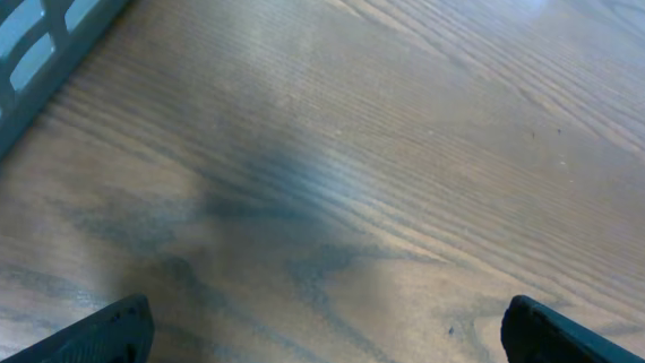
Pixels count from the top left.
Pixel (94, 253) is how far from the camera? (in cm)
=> Around 16.7 centimetres.
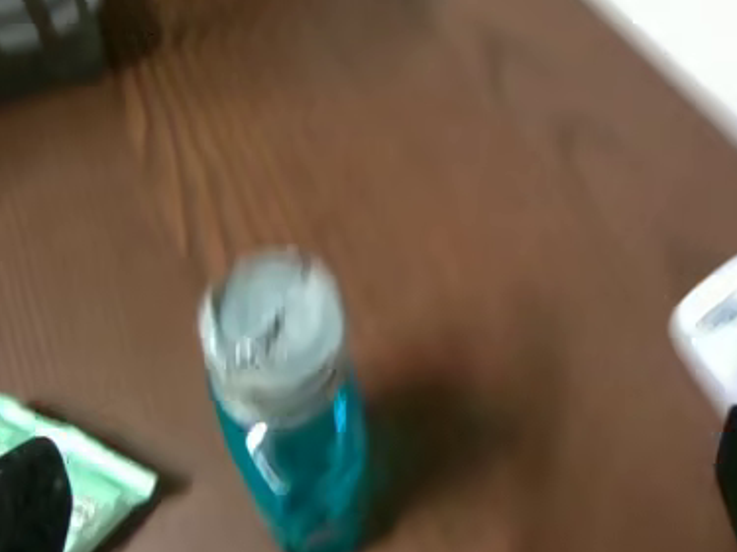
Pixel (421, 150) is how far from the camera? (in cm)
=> Around 38.4 centimetres.
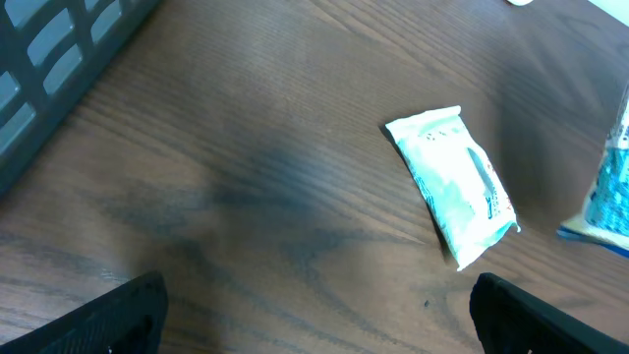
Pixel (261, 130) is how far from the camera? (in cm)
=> Around 22.1 centimetres.
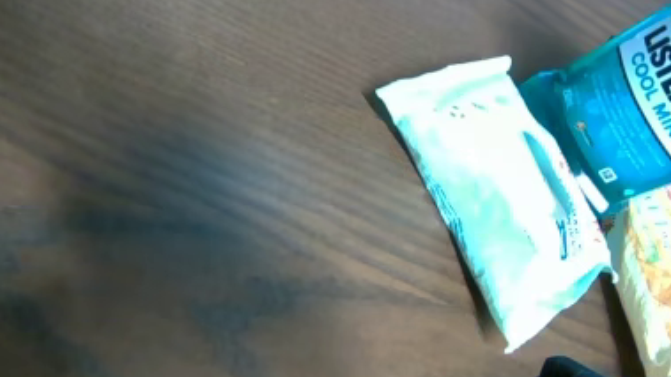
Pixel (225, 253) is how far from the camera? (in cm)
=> Around 21.1 centimetres.
